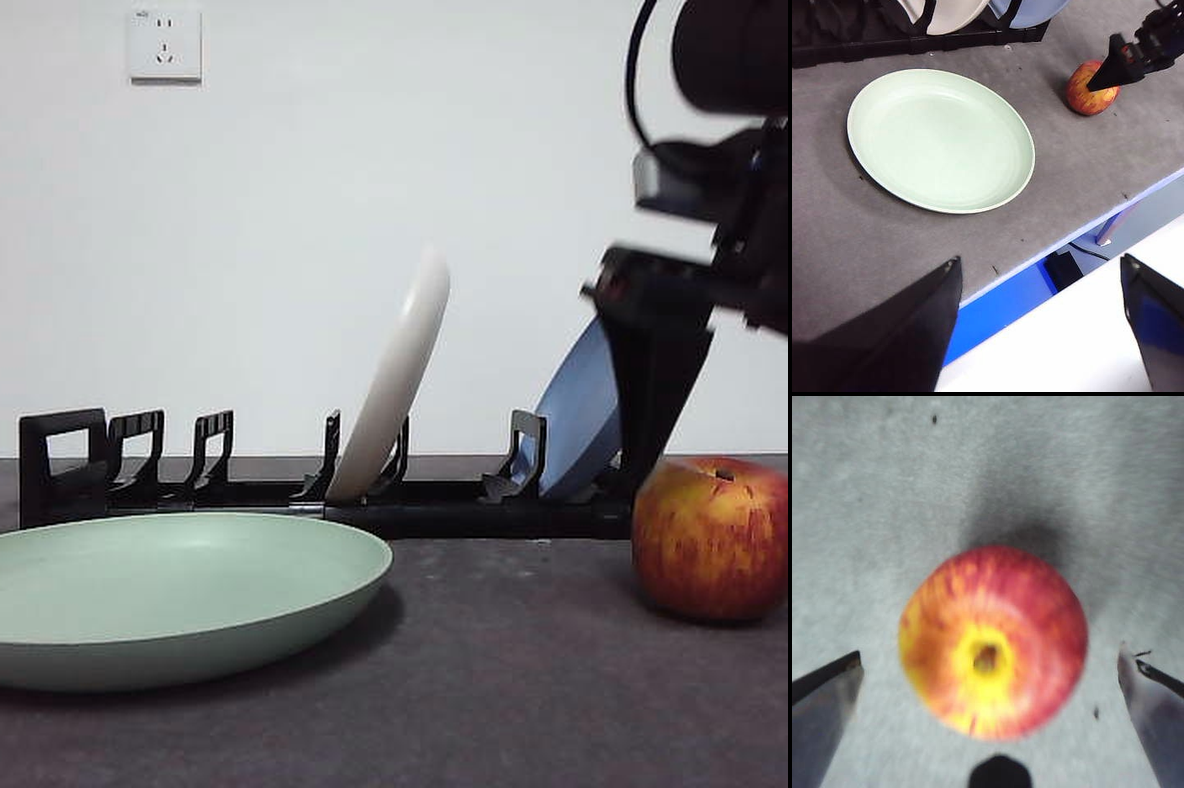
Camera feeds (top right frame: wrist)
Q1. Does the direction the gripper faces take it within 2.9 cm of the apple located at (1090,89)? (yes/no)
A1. No.

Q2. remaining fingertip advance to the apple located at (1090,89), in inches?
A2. 16.9 in.

